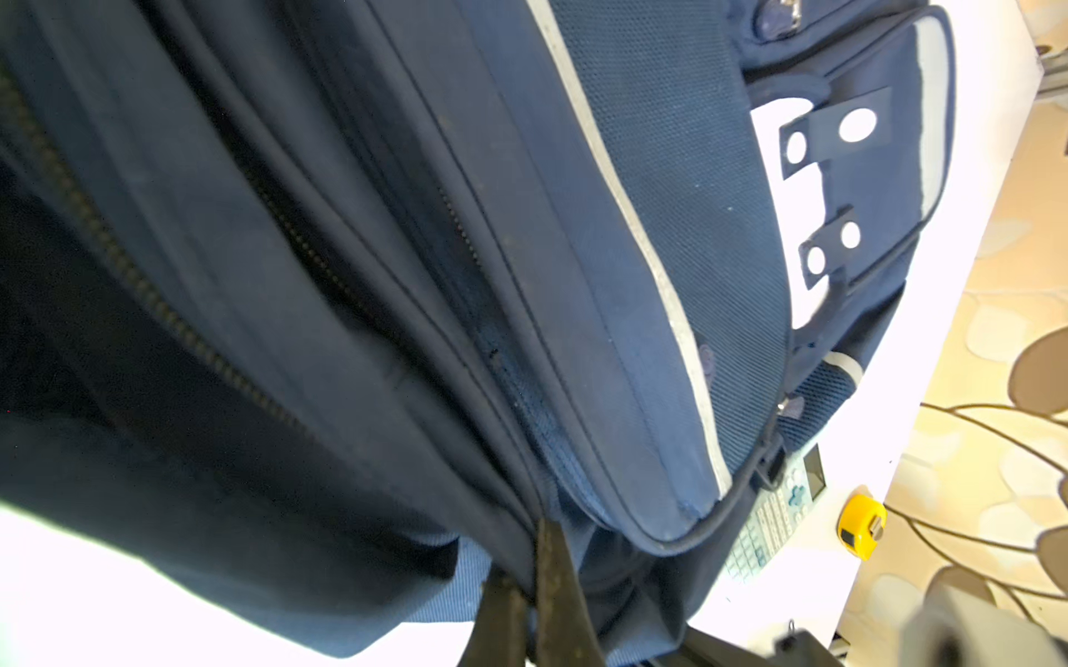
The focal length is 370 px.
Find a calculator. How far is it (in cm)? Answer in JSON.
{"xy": [775, 507], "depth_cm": 32.9}
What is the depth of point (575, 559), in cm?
12.3
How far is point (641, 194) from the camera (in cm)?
11.6
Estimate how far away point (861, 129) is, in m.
0.192
